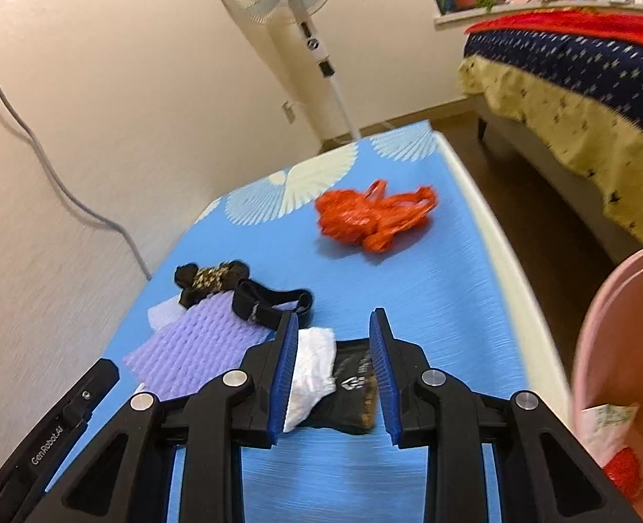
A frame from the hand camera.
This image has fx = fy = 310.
Can you tell me which is farther away, point 366,385 or point 342,284?
point 342,284
How much distance lies between the white tissue at 314,361 and point 437,66, point to point, in centimetres? Digits only.
149.6
Measure point 189,94 to point 98,368, straight line. Report lengths in centimetres. Digits only.
67.8
When you look at this picture and think about how far things are from the camera, which would you say is nearer, the white tissue at 314,361 or point 511,176?
white tissue at 314,361
Is point 189,94 further back in the scene than point 327,497? Return a boolean.
True
